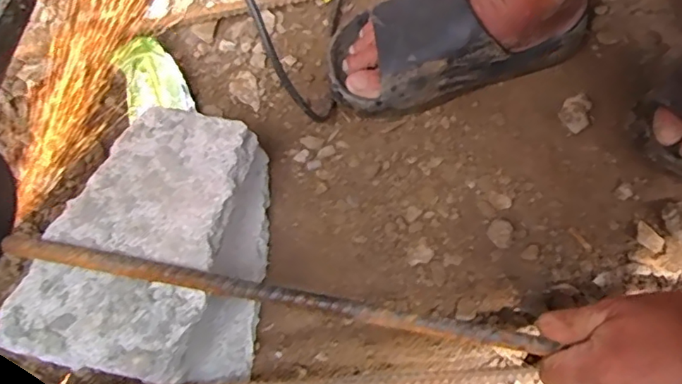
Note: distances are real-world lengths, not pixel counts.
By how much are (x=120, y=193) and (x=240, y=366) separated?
0.520 ft

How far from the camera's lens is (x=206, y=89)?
544mm

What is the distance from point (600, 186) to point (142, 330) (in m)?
0.413

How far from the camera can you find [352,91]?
0.503 m

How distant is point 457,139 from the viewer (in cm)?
52.4

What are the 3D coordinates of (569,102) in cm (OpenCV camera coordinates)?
(21.9, -8.6, 51.8)

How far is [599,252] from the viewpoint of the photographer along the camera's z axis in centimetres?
48.1

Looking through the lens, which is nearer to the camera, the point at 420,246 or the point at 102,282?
the point at 102,282

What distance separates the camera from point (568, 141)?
1.722 feet

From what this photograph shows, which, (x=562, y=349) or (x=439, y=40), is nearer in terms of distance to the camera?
(x=562, y=349)

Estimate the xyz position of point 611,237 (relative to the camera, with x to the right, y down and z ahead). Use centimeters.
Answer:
(24.5, 4.1, 48.8)

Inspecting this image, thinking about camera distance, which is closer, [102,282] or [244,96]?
[102,282]

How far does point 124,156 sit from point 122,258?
0.087m

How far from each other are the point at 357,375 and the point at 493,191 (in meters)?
0.207

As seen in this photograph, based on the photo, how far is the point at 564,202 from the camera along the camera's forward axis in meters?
0.502

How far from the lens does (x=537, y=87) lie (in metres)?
0.543

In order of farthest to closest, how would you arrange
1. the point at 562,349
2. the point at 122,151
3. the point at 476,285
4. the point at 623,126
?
1. the point at 623,126
2. the point at 476,285
3. the point at 122,151
4. the point at 562,349

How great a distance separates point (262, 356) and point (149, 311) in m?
0.117

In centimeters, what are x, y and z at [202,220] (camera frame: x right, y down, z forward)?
(-9.8, 2.1, 39.2)

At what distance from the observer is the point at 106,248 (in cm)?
38.3

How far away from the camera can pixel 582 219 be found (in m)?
0.496

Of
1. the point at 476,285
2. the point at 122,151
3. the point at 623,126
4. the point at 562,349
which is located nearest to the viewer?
the point at 562,349

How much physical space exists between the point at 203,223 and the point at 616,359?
278 mm
